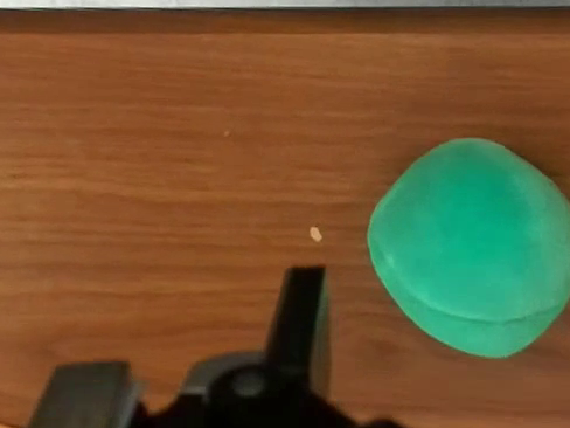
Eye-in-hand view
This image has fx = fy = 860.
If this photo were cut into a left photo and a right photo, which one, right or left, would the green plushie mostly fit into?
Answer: right
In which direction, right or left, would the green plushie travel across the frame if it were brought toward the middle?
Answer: left
